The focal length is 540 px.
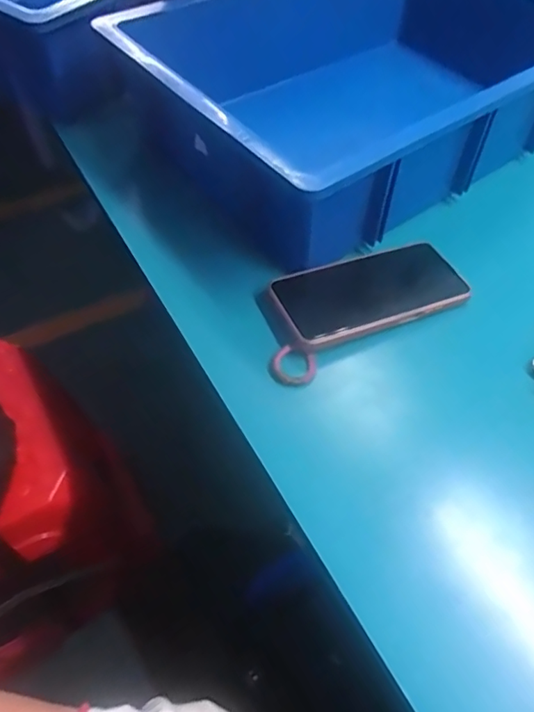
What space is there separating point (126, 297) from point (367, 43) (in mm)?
855

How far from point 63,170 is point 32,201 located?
0.141 m

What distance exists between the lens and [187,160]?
54.6 centimetres

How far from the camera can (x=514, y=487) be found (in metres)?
0.748

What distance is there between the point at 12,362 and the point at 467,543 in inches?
27.60

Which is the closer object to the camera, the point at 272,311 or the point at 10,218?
the point at 272,311

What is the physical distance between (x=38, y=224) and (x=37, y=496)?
4.538 feet

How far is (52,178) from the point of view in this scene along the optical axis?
71.71 inches

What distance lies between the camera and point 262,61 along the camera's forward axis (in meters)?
0.738

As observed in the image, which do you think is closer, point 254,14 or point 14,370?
point 254,14

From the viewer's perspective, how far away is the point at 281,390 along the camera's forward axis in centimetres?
82.3

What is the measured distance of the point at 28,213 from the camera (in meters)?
1.791

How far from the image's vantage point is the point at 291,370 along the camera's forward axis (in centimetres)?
42.6

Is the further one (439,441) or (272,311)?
(439,441)

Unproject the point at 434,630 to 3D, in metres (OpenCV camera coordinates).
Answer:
(0.251, 0.411, 0.766)

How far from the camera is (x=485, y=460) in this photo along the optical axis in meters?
0.769

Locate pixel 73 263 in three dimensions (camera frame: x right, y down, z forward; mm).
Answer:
(-657, -309, 1928)

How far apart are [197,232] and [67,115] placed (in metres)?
0.242

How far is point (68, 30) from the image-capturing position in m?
0.584

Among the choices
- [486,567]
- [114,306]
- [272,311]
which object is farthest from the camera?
[114,306]

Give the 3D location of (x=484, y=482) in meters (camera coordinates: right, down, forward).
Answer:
(0.326, 0.191, 0.771)

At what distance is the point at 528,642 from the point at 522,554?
116 millimetres

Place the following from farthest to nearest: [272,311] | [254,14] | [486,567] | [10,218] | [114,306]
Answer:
[10,218] → [114,306] → [486,567] → [254,14] → [272,311]
